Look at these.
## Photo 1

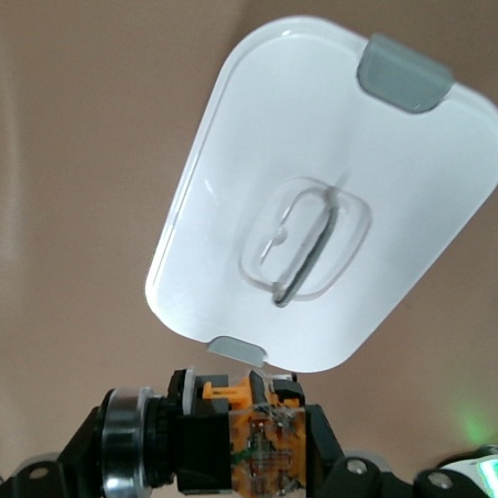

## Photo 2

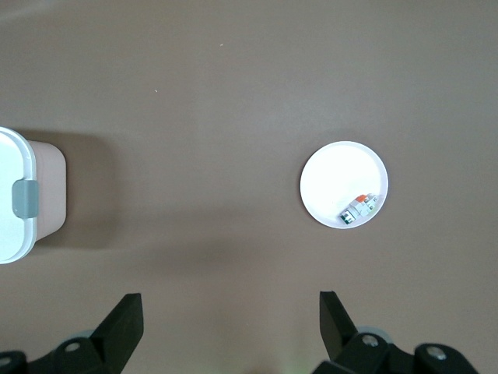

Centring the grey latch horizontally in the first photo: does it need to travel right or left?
left

